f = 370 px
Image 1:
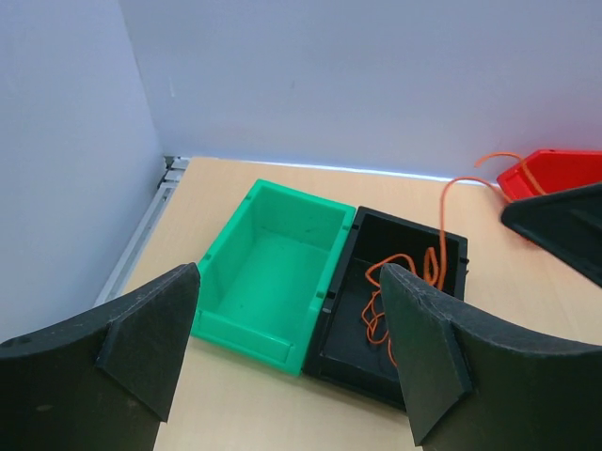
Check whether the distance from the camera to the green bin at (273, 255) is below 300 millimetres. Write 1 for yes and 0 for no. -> 0
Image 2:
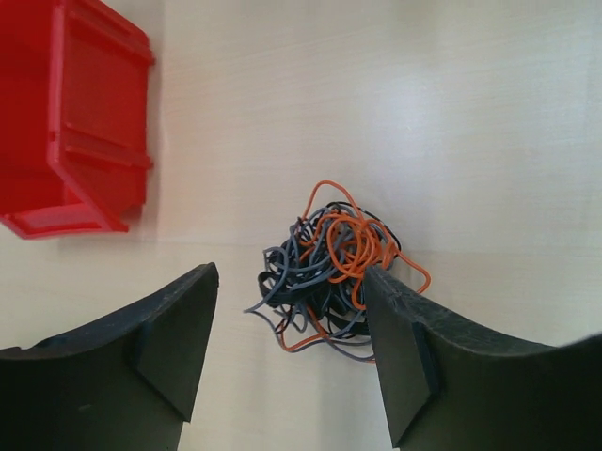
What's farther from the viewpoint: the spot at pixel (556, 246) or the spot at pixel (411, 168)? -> The spot at pixel (411, 168).
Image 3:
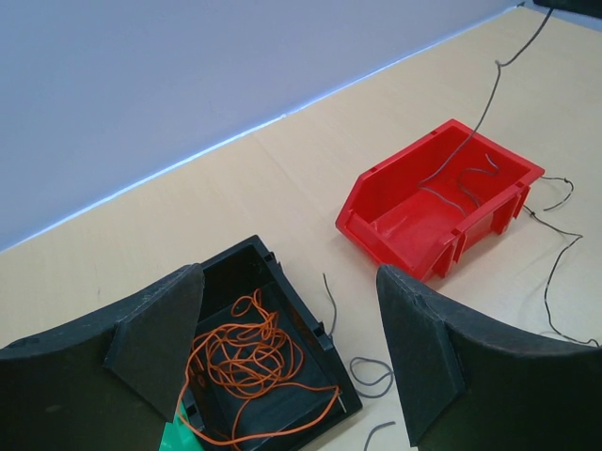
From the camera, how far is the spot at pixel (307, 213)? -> ~472 millimetres.
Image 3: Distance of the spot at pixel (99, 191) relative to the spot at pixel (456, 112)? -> ~543 millimetres.
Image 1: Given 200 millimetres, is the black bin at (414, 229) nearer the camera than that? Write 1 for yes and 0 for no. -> 0
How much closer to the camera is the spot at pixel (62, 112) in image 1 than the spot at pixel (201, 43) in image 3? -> 110 millimetres.
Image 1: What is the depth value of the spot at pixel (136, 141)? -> ~511 millimetres.
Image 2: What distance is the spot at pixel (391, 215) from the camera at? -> ~217 millimetres.
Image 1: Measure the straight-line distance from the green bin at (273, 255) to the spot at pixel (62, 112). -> ~265 millimetres.
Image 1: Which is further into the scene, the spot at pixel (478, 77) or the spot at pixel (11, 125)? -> The spot at pixel (478, 77).
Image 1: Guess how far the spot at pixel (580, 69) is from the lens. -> ~438 millimetres.
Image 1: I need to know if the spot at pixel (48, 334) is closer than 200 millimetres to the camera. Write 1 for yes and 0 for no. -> 1
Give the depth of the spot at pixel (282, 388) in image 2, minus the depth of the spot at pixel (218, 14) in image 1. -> -197 millimetres.
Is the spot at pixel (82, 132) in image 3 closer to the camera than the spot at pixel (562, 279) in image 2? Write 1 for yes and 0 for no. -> 0
